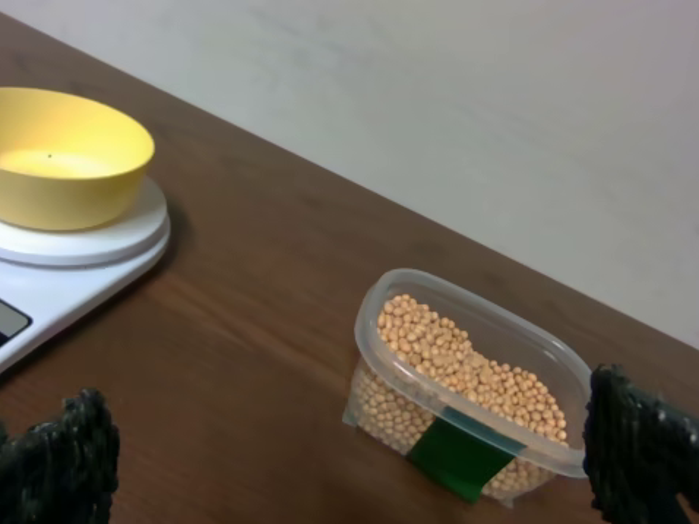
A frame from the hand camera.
1. Moving forward 80 millimetres along where it's aimed, does the hand stay short of the green label at x=461, y=461? Yes or no?
yes
2. What lateral and vertical jog brings the TCP onto the line toward the green label at x=461, y=461? [mm]
69 millimetres right, 142 millimetres down
3. How much reach is still needed along the approach axis to get level with the pale yellow bowl at x=47, y=152? [mm]
~266 millimetres
4. Looking at the image, how far left or right of the fingertips is the pale yellow bowl at x=47, y=152? [mm]
210 millimetres left
